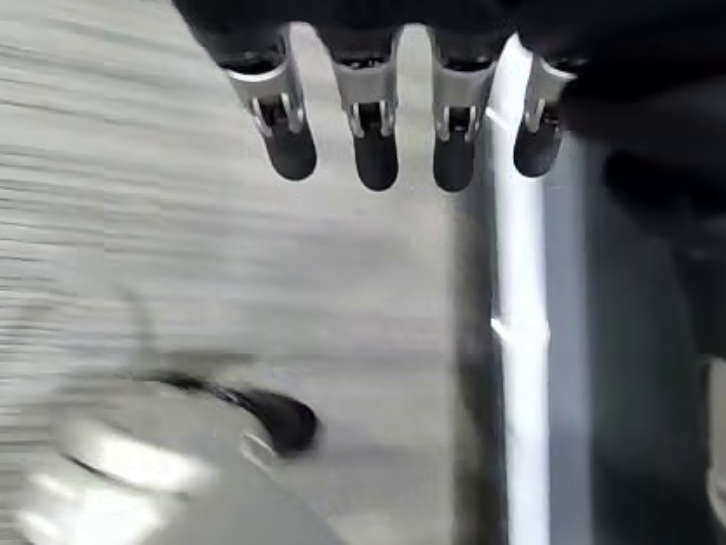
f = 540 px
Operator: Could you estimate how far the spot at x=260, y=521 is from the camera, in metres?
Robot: 0.277
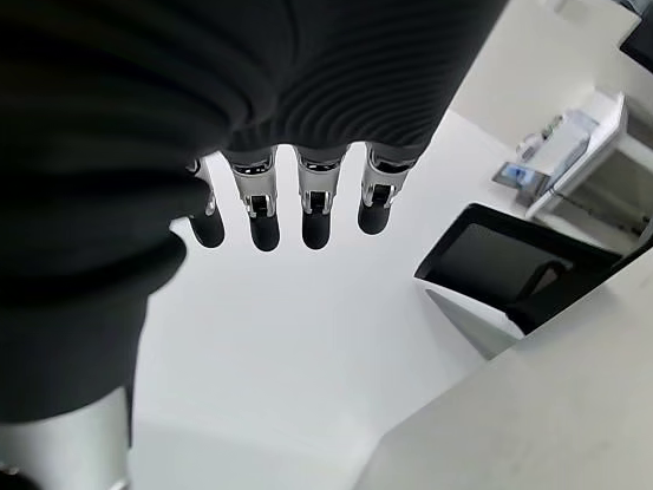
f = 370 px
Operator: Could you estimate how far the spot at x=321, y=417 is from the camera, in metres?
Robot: 0.667
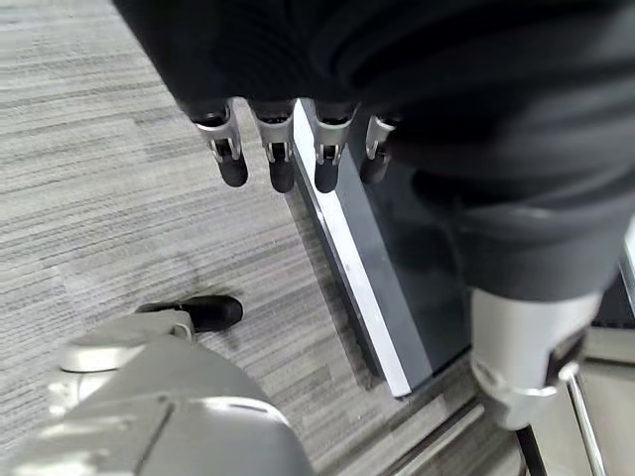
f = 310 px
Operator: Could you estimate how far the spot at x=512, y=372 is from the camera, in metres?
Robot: 0.075
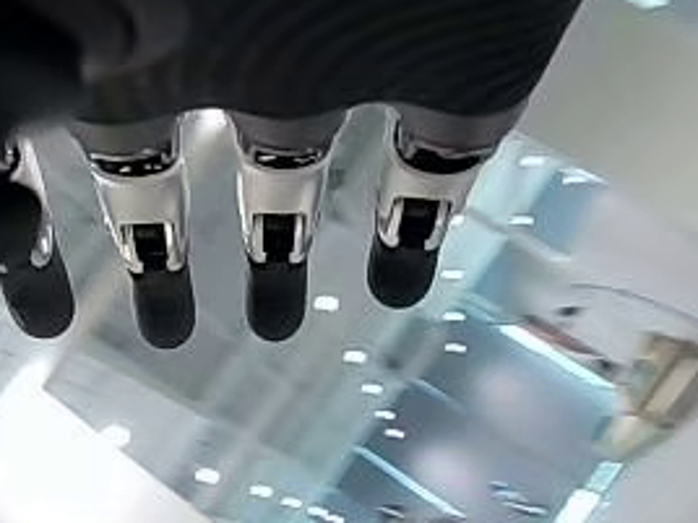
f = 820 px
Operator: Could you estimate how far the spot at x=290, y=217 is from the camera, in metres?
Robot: 0.158
